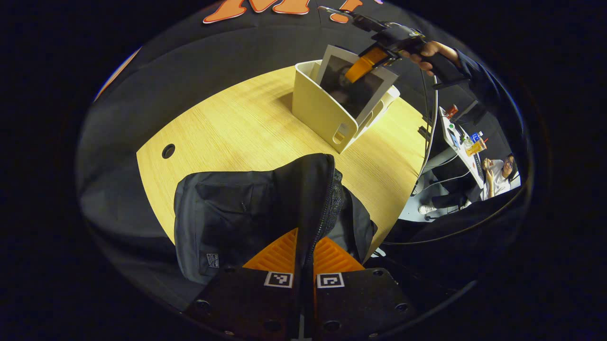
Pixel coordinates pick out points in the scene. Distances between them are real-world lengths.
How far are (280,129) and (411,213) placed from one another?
1.456 metres

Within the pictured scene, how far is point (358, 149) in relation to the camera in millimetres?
419

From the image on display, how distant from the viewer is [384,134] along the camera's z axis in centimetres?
46.2

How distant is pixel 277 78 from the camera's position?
492 mm

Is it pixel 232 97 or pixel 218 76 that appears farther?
pixel 232 97

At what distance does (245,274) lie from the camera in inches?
2.54

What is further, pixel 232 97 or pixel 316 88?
pixel 232 97

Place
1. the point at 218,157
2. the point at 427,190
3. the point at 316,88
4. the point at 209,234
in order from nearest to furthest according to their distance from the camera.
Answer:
1. the point at 209,234
2. the point at 316,88
3. the point at 218,157
4. the point at 427,190

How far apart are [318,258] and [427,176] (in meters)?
1.862

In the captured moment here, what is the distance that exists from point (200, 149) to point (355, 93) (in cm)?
42.0

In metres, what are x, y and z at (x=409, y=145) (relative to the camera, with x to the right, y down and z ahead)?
(0.412, -0.124, 0.468)

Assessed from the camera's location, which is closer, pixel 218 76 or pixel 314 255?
pixel 314 255

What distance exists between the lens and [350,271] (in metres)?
0.069

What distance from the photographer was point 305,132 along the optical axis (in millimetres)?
413

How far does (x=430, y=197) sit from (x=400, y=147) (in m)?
1.400

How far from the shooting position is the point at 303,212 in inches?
5.29

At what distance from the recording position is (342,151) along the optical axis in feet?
1.275

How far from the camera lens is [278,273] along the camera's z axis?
6.9 cm

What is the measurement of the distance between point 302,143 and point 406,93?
0.942 meters

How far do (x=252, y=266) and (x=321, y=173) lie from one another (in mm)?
110

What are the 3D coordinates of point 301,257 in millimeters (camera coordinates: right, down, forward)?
(-1, 70, 95)

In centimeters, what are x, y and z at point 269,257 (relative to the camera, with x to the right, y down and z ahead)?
(-2.4, 6.8, 9.1)

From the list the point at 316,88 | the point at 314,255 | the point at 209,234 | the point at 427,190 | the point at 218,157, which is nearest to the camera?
the point at 314,255
